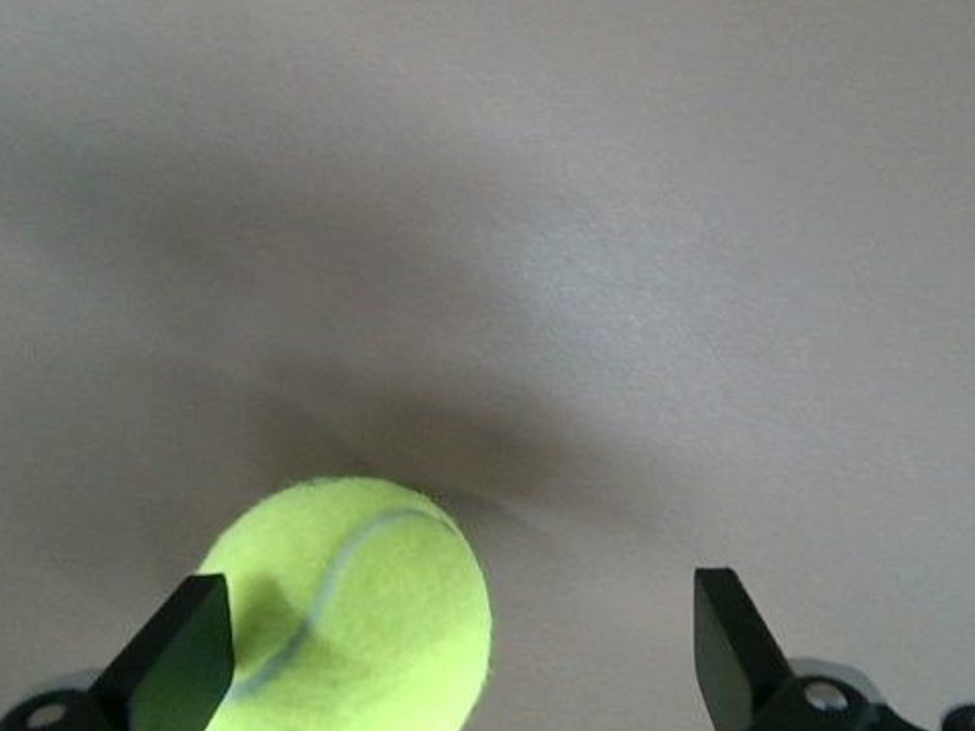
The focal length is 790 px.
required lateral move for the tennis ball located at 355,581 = left
